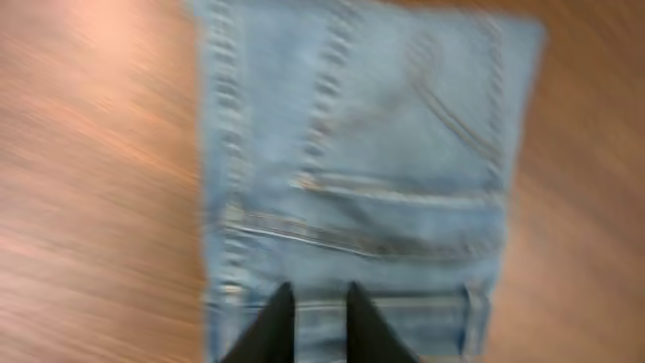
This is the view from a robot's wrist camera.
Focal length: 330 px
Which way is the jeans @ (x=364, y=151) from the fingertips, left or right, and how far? Estimate: 32 millimeters to the right.
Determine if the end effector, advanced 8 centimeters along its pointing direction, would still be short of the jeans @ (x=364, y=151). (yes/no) Yes.
